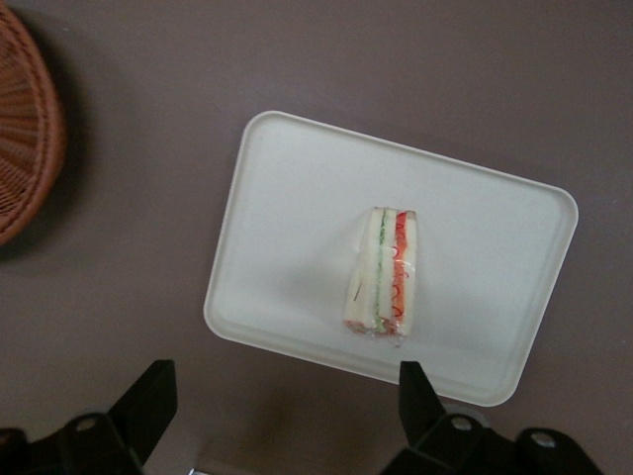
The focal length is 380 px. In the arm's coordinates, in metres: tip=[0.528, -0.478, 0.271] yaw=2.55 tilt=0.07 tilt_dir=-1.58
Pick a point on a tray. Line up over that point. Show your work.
Tray: at (287, 217)
Going straight down, the gripper lands at: (316, 263)
Gap right in the image ~ -0.032 m
Gap up in the image ~ 0.052 m
Image right, in the arm's axes = (cos(yaw), sin(yaw)) = (cos(2.55), sin(2.55)) = (-0.830, 0.558)
Image up, in the arm's axes = (-sin(yaw), cos(yaw)) = (-0.558, -0.830)
Move = gap right * image right + gap up * image up = -0.032 * (-0.830, 0.558) + 0.052 * (-0.558, -0.830) = (-0.002, -0.061) m
Goal = tip + move = (0.528, -0.478) + (-0.002, -0.061) = (0.526, -0.539) m
Length of the move = sqrt((-0.002)**2 + (-0.061)**2) = 0.061 m
Already lined up (within 0.02 m)? 0.061 >= 0.02, so no
